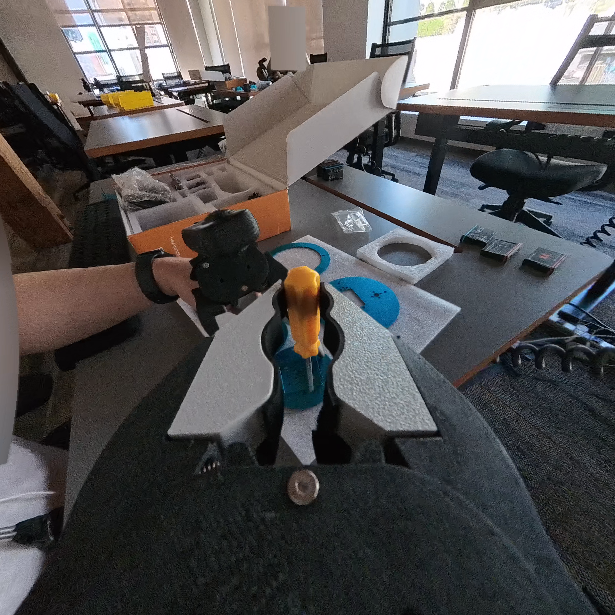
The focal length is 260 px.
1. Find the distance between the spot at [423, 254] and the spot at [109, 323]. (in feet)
roughly 1.6 feet
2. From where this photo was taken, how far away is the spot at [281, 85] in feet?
roughly 2.2 feet
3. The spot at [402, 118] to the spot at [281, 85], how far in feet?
roughly 12.0 feet
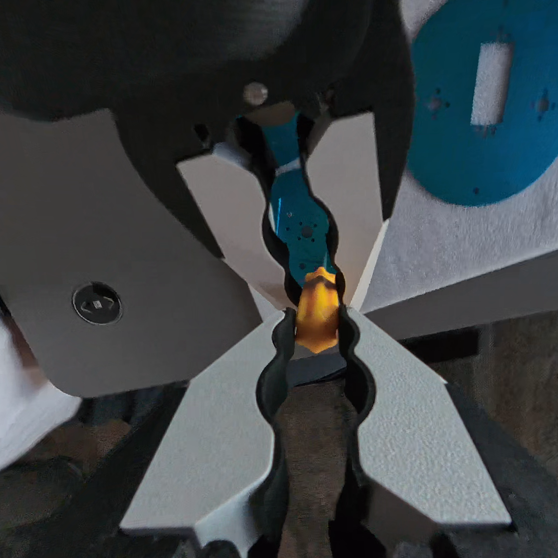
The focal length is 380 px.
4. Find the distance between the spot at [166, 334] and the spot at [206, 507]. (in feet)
roughly 0.8 feet
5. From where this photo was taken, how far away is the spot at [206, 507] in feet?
roughly 0.2 feet
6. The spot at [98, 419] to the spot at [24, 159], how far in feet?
roughly 1.1 feet
